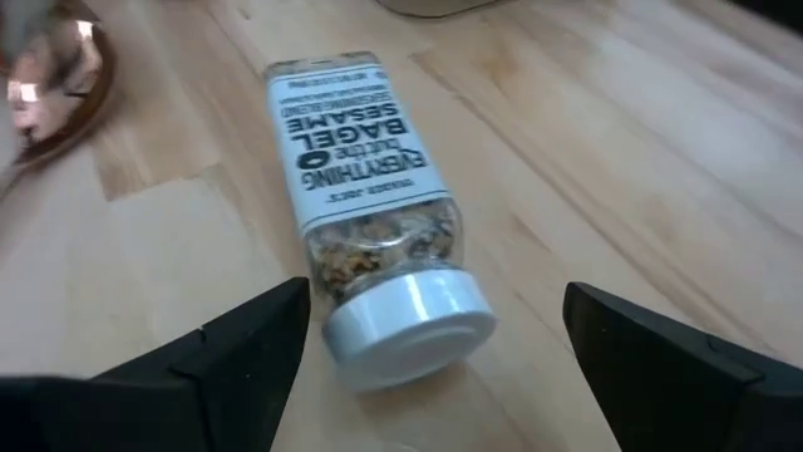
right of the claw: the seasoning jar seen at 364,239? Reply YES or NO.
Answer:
NO
